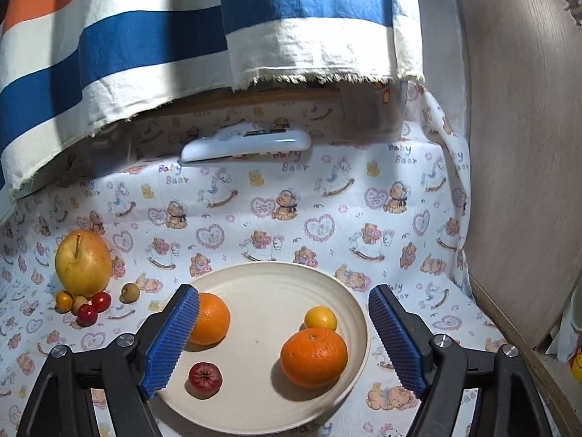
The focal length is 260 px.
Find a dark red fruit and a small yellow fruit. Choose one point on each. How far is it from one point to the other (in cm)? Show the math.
Dark red fruit: at (204, 377), depth ≈ 16.0 cm
Small yellow fruit: at (320, 318), depth ≈ 20.5 cm
Gap across the image ≈ 9.7 cm
Depth gap = 20.5 − 16.0 = 4.5 cm
Straight-line distance = √(gap across the image² + depth gap²) = √(9.7² + 4.5²) = 10.7 cm
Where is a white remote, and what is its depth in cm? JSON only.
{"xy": [247, 143], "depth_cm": 25.2}
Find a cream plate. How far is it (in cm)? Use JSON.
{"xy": [268, 406], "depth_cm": 15.3}
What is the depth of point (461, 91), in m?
0.246
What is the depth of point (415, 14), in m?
0.150
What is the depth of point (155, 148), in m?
0.345
